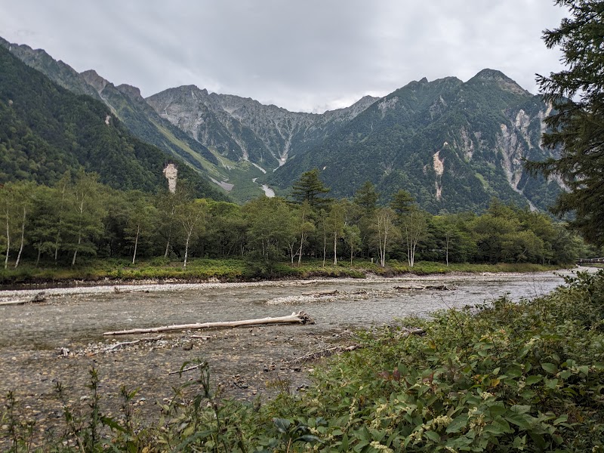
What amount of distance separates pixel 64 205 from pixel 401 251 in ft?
210

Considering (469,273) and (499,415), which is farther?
(469,273)

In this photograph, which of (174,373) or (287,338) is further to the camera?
(287,338)

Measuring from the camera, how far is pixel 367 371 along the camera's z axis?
17.1 feet

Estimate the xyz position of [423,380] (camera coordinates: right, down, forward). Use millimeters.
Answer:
(1256, 1600, 3324)

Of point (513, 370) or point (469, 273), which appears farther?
point (469, 273)

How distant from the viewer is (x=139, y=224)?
51625mm

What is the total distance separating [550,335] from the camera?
11.1 feet

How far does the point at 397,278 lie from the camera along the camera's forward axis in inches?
2217

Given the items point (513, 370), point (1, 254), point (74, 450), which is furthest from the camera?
point (1, 254)

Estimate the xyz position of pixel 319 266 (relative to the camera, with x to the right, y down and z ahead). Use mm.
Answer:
(3207, 7300, 57969)

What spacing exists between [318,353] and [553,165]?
41.6ft

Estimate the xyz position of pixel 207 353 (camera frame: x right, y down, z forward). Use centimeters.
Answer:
(-338, 454, 1144)

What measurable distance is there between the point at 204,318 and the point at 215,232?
4428 cm

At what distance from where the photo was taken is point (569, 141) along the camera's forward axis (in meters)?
12.8

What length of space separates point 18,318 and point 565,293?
24.7 m

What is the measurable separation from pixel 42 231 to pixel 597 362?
50.6 metres

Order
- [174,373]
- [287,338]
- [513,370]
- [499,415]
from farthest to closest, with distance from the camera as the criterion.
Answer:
[287,338], [174,373], [513,370], [499,415]

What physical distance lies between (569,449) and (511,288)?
43.8m

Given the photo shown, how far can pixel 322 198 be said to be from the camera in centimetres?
7900

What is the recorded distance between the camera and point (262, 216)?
54469 mm

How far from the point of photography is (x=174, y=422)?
3.21 meters

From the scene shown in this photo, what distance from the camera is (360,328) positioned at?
15.8 m
